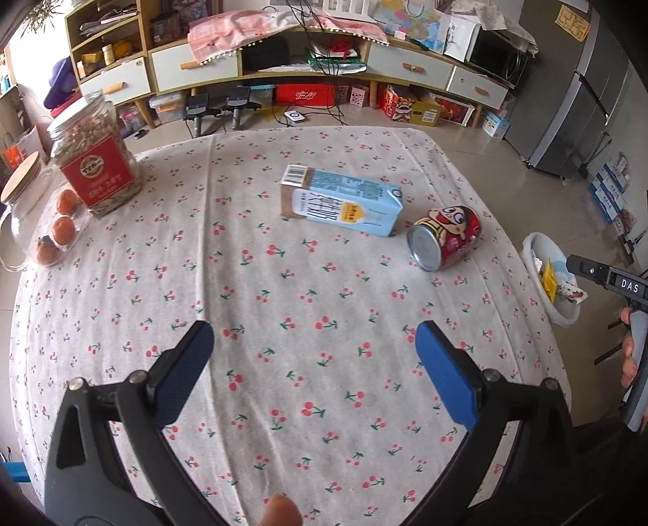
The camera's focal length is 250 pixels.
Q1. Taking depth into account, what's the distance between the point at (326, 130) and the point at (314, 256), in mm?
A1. 231 millimeters.

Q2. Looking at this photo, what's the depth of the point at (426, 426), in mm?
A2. 162 millimeters.

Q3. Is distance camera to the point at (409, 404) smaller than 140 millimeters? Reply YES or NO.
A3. NO.

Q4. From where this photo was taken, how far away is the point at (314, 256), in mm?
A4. 245 millimeters.

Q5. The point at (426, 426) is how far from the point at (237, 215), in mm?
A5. 284 millimeters.

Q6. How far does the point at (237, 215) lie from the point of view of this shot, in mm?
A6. 264 millimeters.

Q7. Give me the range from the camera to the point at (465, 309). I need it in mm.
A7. 224 millimeters.

